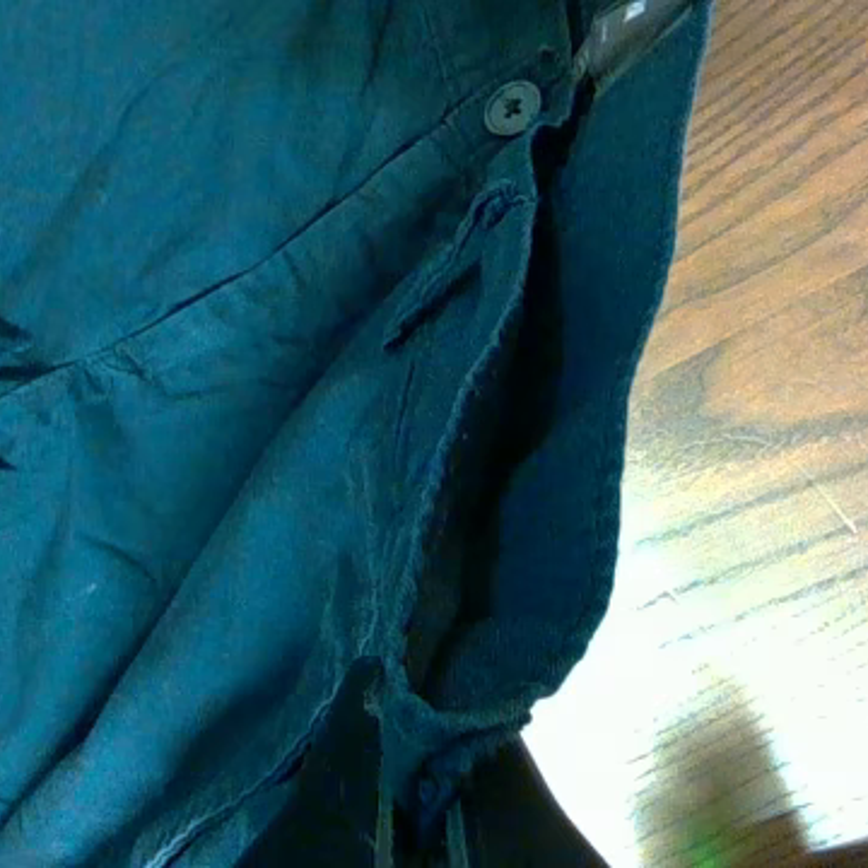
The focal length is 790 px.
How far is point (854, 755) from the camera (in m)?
0.277
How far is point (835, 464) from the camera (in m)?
0.262
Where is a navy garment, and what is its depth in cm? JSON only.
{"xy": [119, 264], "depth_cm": 29.3}
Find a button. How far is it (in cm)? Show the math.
Pixel: (514, 100)
Endpoints: (490, 130), (534, 86)
Size in the image = √((534 - 490)² + (130 - 86)²) = 62 px
Actual size ≈ 2.0 cm
Depth = focal length · actual size / size in the image = 790 · 2.0 / 62 = 25.5 cm
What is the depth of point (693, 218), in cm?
25.7
